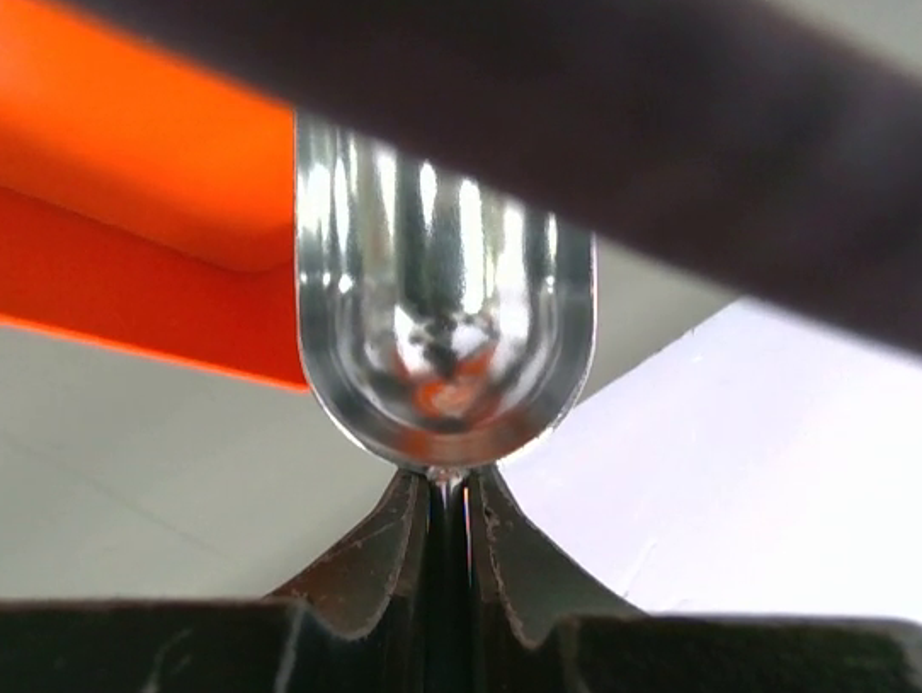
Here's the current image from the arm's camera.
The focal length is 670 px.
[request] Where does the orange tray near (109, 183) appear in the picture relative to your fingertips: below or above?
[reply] above
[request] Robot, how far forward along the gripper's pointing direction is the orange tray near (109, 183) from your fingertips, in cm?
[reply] 7.0 centimetres
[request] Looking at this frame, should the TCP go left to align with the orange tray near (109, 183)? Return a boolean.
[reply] true
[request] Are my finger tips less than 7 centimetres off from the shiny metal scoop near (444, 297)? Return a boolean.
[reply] true
